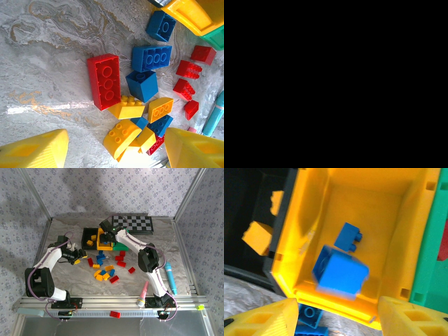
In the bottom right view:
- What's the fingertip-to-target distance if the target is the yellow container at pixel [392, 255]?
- About 0.101 m.
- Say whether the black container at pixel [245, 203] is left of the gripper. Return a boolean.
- True
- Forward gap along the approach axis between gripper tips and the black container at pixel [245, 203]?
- About 0.147 m.
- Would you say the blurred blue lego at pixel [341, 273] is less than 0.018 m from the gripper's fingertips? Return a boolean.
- False
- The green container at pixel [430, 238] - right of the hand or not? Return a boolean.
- True
